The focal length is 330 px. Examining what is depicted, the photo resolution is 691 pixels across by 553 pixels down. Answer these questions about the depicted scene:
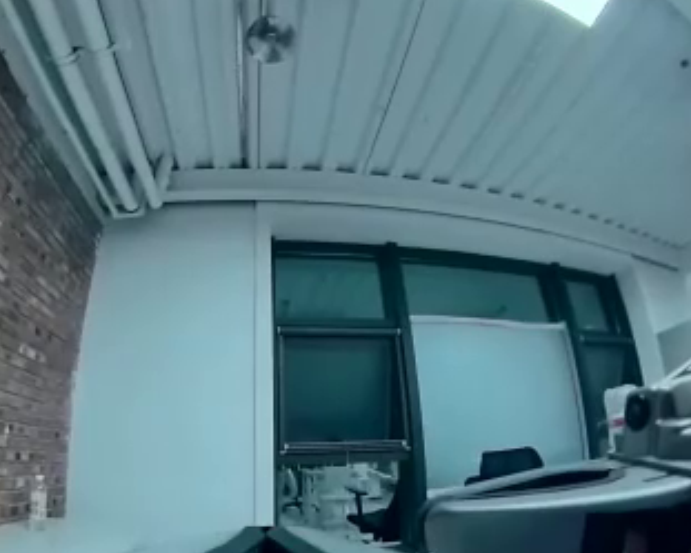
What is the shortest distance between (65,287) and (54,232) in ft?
1.000

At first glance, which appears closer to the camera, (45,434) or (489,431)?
(45,434)

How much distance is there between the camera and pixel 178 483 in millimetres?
1301

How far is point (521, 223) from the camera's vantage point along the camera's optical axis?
8.904 feet

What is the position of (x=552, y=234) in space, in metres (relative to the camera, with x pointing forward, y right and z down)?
(2.808, 1.735, -0.411)

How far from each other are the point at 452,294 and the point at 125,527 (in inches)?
109.03

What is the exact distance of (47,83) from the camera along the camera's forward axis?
105.6cm

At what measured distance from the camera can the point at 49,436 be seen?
108.4 cm

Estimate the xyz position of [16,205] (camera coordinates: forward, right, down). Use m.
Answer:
(1.041, -1.345, -0.403)

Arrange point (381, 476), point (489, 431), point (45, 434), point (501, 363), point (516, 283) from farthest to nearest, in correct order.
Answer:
point (516, 283)
point (501, 363)
point (489, 431)
point (381, 476)
point (45, 434)

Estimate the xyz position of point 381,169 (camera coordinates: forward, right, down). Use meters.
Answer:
(2.474, 0.260, -0.757)

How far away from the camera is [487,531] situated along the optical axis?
0.295ft

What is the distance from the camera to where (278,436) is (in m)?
1.838

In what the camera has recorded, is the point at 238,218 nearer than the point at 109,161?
No

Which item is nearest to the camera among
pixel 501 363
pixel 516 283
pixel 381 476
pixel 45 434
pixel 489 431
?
pixel 45 434

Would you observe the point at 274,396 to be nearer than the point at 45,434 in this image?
No

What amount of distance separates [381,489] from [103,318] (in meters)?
2.071

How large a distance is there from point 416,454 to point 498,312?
1.464 metres

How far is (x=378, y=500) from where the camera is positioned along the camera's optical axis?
6.176 ft

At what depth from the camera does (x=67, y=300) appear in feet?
4.683

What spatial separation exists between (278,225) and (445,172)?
1.268m

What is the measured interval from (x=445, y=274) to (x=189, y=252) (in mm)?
1993

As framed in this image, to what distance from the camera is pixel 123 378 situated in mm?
1487
